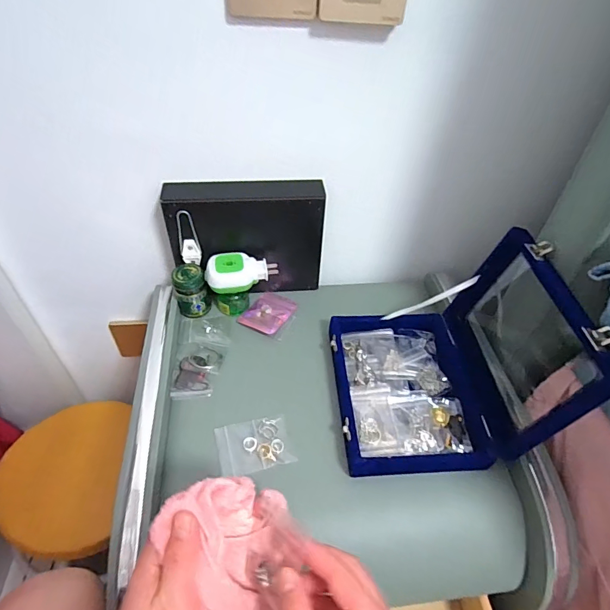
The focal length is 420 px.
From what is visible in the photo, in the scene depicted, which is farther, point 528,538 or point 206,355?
point 206,355

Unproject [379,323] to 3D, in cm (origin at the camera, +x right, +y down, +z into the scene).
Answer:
(10.0, 2.5, 55.8)

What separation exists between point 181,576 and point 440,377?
1.204ft

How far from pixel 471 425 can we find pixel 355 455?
0.140 metres

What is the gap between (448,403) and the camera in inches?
19.23

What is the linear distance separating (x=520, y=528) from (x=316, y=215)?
42.5cm

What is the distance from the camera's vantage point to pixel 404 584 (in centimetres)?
44.7

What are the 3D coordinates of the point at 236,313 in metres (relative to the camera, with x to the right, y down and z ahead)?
(-0.097, 0.013, 0.583)

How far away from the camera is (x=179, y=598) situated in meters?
0.268

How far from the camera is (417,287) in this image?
2.186ft

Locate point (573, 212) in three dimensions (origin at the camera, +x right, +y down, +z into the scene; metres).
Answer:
(0.272, -0.094, 0.421)

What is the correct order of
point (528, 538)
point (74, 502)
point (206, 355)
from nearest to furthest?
point (528, 538) → point (206, 355) → point (74, 502)

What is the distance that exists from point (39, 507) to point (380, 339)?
0.578m

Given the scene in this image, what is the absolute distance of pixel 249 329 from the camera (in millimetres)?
566

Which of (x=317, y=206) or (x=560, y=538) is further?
(x=317, y=206)

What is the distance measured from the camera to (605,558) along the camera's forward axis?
414mm

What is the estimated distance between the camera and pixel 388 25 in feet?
1.373

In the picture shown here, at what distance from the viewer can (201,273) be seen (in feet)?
1.789

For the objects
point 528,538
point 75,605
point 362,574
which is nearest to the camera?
point 362,574

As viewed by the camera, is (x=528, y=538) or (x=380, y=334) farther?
(x=380, y=334)

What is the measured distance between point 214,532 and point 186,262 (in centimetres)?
35.9

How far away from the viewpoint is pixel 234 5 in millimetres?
393

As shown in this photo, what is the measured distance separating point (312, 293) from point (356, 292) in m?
0.073
